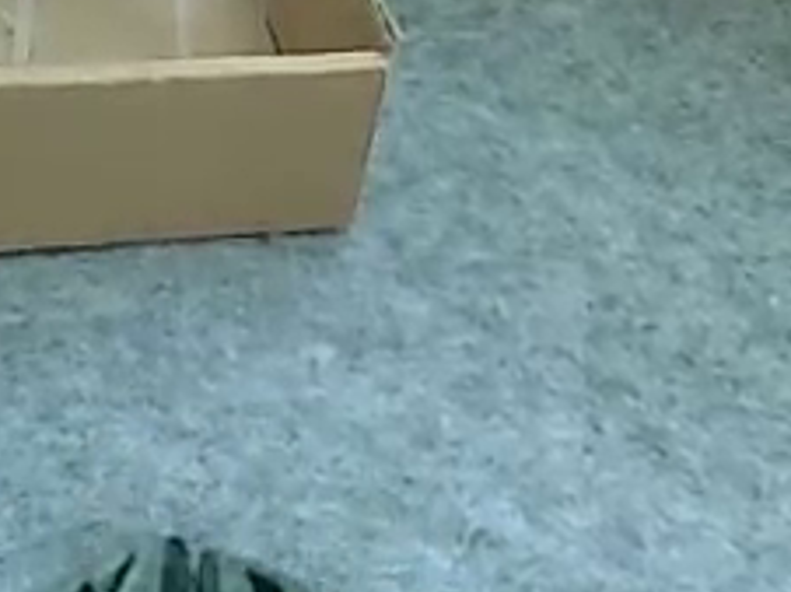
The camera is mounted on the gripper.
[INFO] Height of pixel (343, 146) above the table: 24 mm
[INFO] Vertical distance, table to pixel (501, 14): 0 mm
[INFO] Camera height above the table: 202 mm
